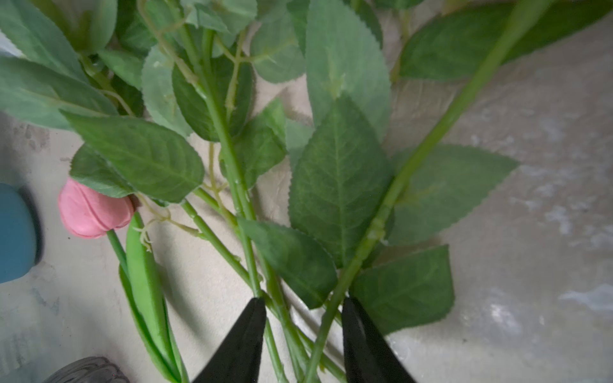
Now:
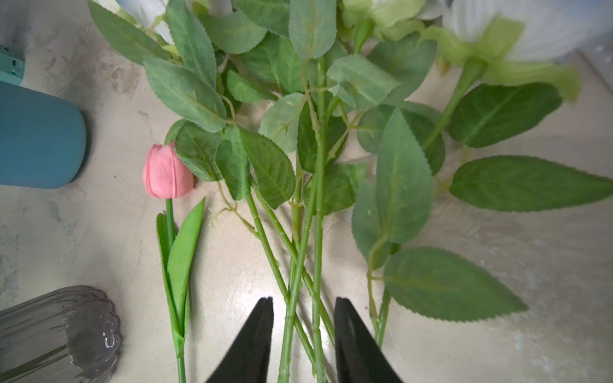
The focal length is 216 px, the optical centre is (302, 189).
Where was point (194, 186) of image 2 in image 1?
[135, 206]
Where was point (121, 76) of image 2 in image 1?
[33, 132]
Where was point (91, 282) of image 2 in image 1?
[92, 353]
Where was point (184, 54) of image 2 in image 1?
[35, 62]
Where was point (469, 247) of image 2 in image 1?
[450, 127]
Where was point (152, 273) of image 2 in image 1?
hidden
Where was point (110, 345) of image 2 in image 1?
out of view
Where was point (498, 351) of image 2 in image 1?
[538, 246]
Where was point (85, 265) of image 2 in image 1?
[81, 337]
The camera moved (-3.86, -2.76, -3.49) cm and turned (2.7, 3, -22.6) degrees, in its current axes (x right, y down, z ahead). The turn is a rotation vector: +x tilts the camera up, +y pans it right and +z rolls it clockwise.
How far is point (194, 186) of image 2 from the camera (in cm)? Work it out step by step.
Match in image 1: (135, 206)
Lens distortion: small
Without the rotation = (135, 206) rotated by (-2.7, -3, 22.6) degrees = (121, 146)
Parallax in x = 121 - 194 = -73 px
Pixels from centre = 121 - 302 = -181 px
Depth = (focal length · move right - pixels from centre · move ahead) / parallax = (216 · (-3.86) - (-181) · (-3.49)) / (-73) = (-833.76 - 631.69) / (-73) = -1465.45 / (-73) = 20.1 cm
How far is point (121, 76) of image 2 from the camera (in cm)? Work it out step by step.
Match in image 1: (33, 132)
Lens distortion: small, but non-square pixels can throw off triangulation
Depth ≈ 24.5 cm
